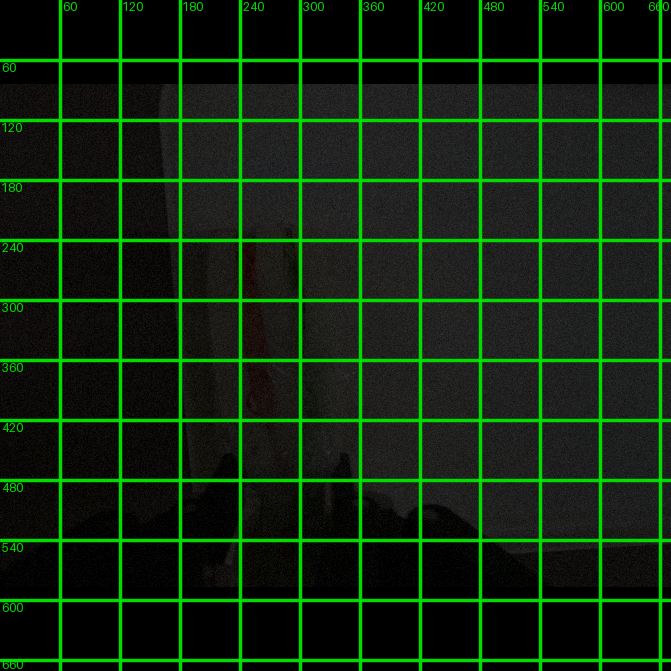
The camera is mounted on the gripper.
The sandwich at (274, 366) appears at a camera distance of 137mm.
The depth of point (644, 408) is 243mm.
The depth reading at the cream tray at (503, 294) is 211mm.
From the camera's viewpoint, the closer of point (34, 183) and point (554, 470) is point (34, 183).
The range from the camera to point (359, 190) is 188mm.
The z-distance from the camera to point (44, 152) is 170mm.
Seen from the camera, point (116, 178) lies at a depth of 176mm.
